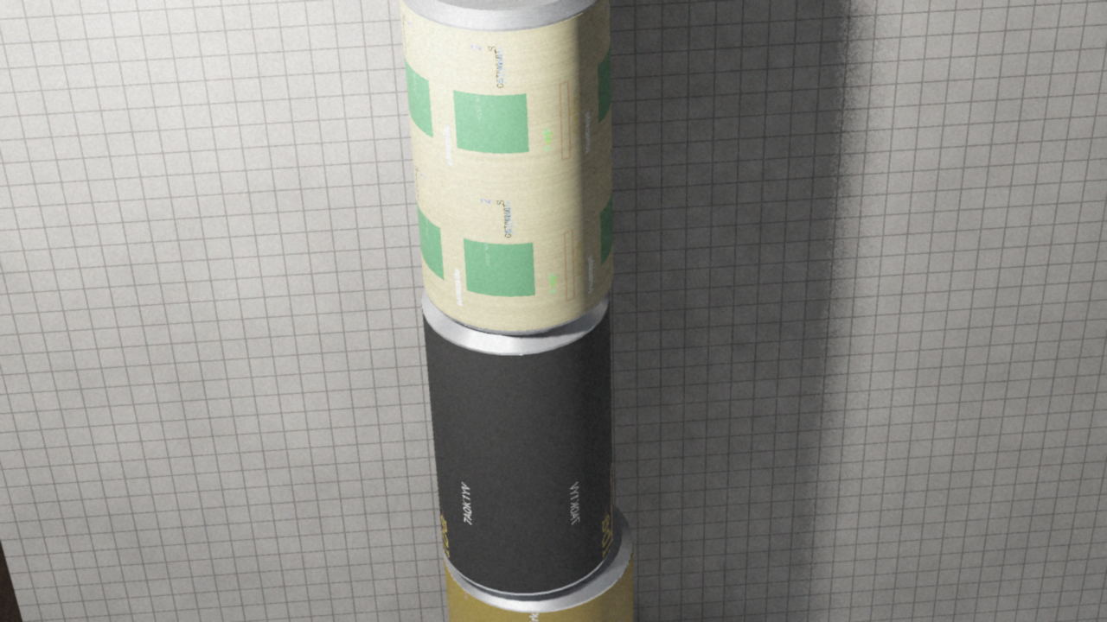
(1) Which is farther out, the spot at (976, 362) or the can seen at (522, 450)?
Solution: spot at (976, 362)
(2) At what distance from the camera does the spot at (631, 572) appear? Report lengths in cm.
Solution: 74.7
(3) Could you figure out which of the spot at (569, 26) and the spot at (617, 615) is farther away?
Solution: spot at (617, 615)
